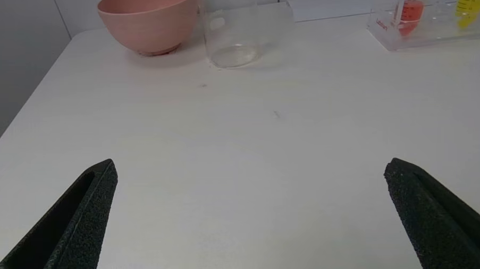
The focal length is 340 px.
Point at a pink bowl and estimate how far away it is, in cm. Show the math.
Pixel: (148, 17)
Edge pixels: (104, 23), (194, 23)
Apparent span = 194 - 104 = 90 px
Actual span ≈ 12.6 cm
Depth = focal length * actual span / apparent span = 340 * 12.6 / 90 = 47.6 cm
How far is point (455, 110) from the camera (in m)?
0.33
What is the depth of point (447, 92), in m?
0.35
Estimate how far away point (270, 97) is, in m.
0.39
